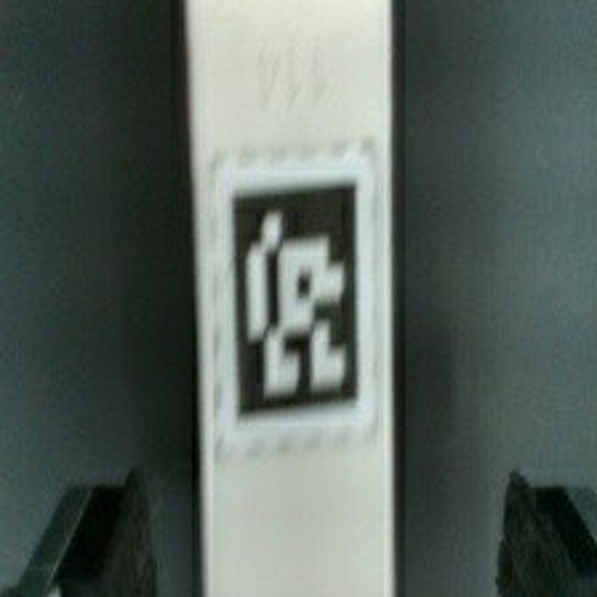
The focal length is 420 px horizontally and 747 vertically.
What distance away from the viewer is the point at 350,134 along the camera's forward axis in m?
0.093

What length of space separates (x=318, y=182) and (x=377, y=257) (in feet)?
0.054

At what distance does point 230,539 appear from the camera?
9.8cm

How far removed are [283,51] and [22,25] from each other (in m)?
0.078

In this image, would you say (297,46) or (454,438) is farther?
(454,438)

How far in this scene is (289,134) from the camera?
9.2 centimetres

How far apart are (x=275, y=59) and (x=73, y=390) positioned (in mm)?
81

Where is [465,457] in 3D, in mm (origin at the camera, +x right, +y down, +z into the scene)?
(49, 28, 127)

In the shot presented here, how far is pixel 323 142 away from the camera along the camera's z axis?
92mm

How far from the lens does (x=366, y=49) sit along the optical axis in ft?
0.300

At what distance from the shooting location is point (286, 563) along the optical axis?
0.099 meters

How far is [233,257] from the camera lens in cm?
9.3

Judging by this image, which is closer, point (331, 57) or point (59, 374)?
point (331, 57)

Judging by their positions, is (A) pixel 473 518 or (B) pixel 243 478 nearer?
(B) pixel 243 478

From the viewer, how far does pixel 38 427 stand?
0.122 meters

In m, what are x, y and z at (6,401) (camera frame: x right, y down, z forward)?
(-0.085, 0.017, 0.121)

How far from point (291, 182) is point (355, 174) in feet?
0.047

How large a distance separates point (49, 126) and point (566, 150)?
0.148 meters

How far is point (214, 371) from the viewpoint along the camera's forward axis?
9.5 centimetres

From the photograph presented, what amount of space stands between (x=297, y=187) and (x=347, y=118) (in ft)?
0.046

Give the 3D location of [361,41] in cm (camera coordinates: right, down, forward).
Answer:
(1.3, -3.1, 9.1)
